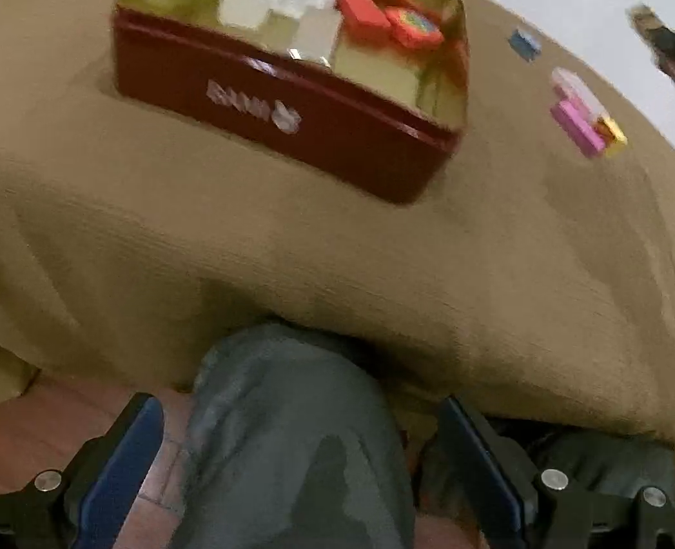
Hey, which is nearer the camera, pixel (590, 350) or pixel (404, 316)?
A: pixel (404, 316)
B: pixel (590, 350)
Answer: A
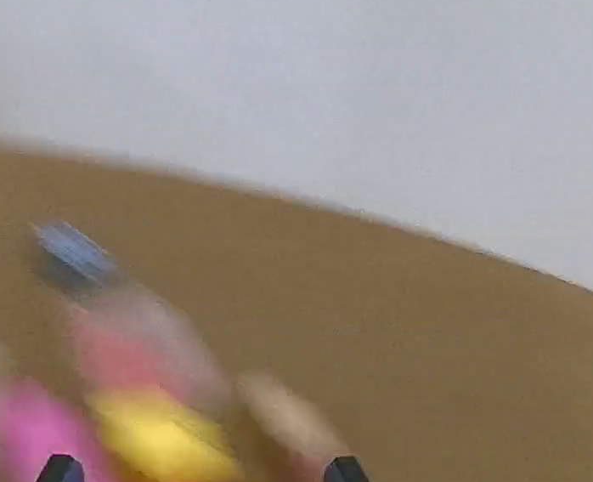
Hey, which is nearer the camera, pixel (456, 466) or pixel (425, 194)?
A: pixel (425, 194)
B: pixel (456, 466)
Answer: B
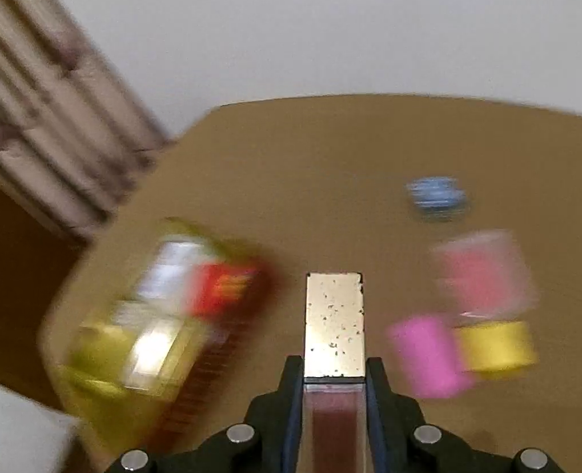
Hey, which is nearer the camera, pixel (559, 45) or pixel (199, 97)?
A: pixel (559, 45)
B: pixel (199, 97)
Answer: A
